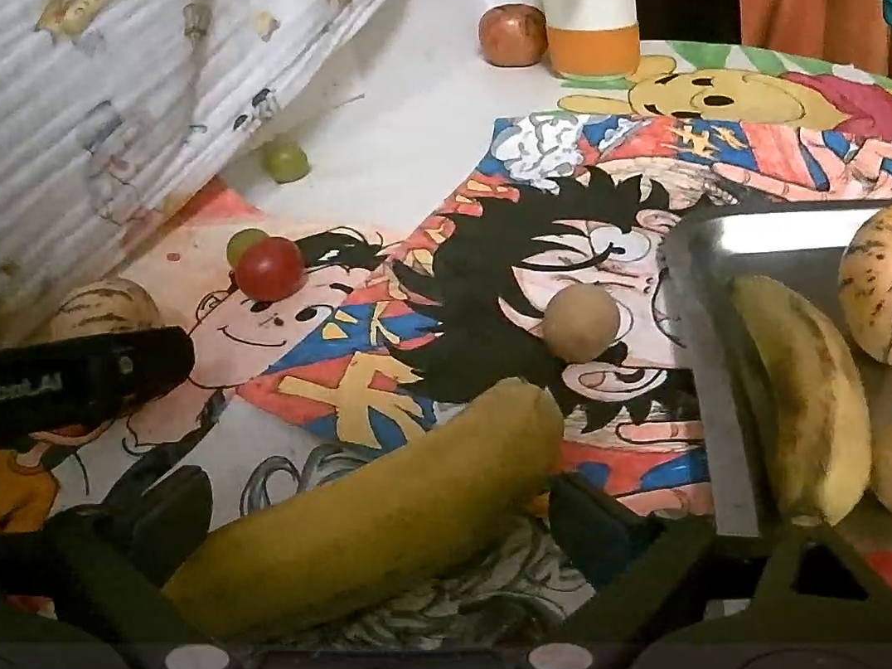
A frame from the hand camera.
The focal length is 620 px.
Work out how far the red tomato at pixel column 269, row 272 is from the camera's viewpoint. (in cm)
27.5
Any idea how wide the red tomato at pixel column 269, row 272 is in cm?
3.3
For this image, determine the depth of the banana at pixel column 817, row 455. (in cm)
12.5
